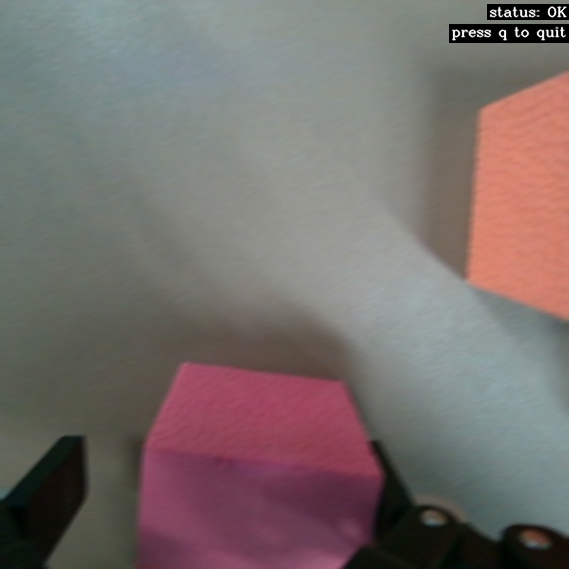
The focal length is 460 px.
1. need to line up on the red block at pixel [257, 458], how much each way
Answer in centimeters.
Move the gripper 1.2 centimetres right and 2.5 centimetres up.
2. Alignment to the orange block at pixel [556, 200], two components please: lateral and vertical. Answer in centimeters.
Move the gripper 8.6 centimetres right and 8.8 centimetres up.
